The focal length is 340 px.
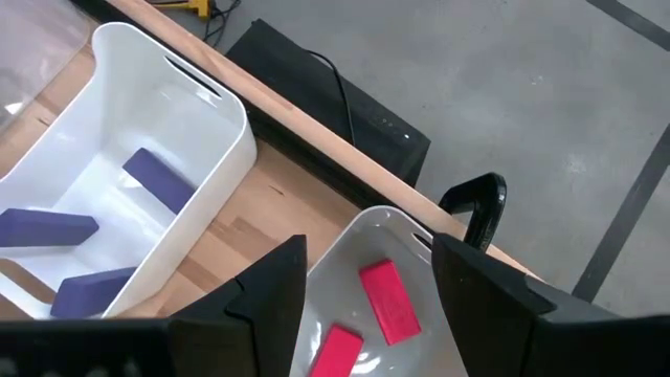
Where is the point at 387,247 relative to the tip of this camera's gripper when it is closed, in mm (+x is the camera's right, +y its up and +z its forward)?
(31, -34, 198)

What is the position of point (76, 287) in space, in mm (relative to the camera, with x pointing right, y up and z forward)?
(-175, -64, 221)

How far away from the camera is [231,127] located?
31.9cm

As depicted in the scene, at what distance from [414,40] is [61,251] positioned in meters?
1.287

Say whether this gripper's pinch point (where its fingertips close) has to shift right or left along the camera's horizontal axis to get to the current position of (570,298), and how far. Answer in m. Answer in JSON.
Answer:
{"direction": "right", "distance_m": 0.033}

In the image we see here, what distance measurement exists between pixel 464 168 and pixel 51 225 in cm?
118.7

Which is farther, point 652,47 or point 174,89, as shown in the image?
point 652,47

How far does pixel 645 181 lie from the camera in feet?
4.090

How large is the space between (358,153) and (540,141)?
3.906 ft

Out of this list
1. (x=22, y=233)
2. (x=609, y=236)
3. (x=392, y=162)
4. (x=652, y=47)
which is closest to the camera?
(x=22, y=233)

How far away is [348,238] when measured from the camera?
0.306 m

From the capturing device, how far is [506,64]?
4.232ft

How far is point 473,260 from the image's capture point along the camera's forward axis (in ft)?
0.275

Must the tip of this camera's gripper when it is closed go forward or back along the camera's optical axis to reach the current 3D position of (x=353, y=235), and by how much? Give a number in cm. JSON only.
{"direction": "forward", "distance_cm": 19.8}

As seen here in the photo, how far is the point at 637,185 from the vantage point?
124.4 cm

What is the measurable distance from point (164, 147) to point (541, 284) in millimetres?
326

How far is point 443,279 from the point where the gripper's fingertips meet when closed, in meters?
0.024

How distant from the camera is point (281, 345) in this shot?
0.078m

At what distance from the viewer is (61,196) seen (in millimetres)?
305

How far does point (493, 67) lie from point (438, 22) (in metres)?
0.275

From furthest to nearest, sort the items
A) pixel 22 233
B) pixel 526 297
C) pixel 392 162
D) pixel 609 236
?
pixel 609 236, pixel 392 162, pixel 22 233, pixel 526 297

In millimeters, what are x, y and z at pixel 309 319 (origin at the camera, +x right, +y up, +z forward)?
(-28, -114, 297)

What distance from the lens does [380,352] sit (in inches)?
11.66

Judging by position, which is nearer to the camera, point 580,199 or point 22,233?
point 22,233

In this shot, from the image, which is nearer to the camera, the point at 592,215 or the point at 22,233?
the point at 22,233

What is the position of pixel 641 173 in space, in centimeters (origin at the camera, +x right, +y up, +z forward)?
(111.3, 6.2, 125.0)

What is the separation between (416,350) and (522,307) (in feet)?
0.872
